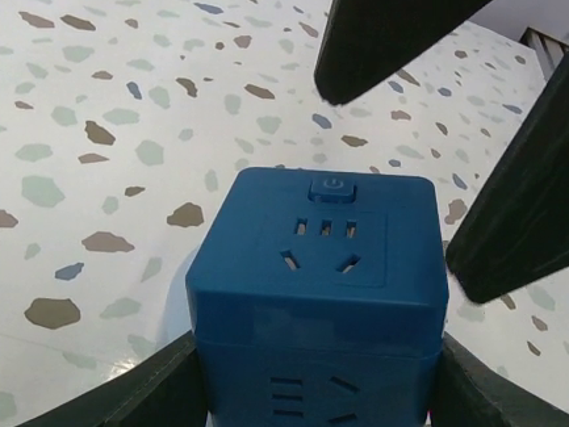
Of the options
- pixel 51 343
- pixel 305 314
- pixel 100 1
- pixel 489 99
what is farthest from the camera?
pixel 489 99

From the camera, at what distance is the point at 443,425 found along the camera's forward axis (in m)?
0.112

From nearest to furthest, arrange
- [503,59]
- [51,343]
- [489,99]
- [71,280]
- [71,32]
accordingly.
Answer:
1. [51,343]
2. [71,280]
3. [71,32]
4. [489,99]
5. [503,59]

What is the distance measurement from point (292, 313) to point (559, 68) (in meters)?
0.070

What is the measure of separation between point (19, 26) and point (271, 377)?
29.7 cm

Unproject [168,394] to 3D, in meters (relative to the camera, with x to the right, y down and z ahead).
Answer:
(-0.024, 0.038, 0.109)

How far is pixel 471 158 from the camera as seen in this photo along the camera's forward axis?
1.234 ft

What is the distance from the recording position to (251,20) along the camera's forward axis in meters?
0.421

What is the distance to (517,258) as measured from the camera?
83 mm

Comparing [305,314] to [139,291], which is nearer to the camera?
[305,314]

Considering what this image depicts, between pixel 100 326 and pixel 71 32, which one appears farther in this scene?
pixel 71 32

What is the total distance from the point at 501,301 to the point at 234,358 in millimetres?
211

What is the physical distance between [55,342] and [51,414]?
0.395 ft

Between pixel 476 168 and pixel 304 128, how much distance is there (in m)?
0.133

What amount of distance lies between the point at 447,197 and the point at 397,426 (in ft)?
0.777

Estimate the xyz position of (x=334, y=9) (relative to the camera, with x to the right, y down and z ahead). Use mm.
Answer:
(14, -55, 143)

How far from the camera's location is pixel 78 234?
9.34 inches

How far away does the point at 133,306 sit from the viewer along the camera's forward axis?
21.9 cm

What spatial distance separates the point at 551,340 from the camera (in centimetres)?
26.9

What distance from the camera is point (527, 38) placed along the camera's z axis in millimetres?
606

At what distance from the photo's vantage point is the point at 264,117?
0.336 m

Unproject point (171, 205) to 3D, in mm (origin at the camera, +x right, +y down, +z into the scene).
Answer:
(-55, -3, 264)

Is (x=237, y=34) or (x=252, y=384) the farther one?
(x=237, y=34)
